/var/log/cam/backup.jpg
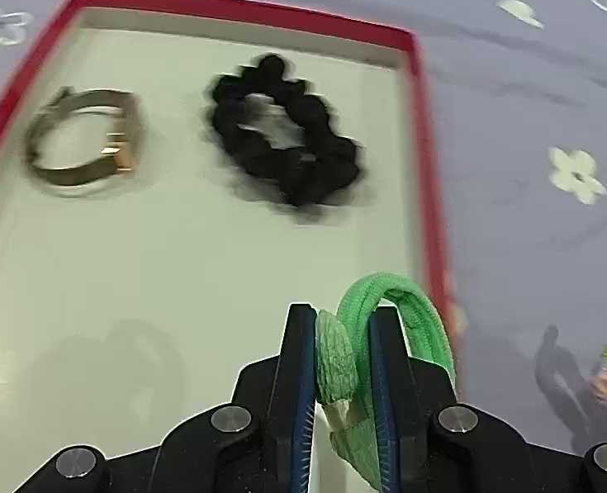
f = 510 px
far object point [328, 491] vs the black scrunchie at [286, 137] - The black scrunchie at [286, 137]
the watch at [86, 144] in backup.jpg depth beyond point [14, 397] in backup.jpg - 2.6 inches
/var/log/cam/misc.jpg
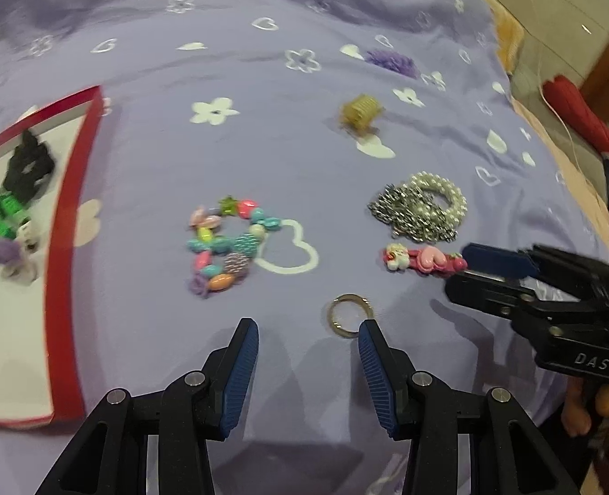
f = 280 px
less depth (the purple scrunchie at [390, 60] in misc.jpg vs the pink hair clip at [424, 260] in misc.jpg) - The pink hair clip
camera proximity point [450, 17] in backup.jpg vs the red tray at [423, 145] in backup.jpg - The red tray at [423, 145] in backup.jpg
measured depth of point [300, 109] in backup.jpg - 9.8 inches
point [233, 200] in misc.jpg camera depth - 6.8 inches
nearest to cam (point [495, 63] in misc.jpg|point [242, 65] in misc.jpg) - Point [242, 65] in misc.jpg
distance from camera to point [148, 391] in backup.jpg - 7.4 inches
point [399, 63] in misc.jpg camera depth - 12.6 inches
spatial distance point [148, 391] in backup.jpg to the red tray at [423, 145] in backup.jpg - 6.6 inches
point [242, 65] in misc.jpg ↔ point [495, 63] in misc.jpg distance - 28.1 inches
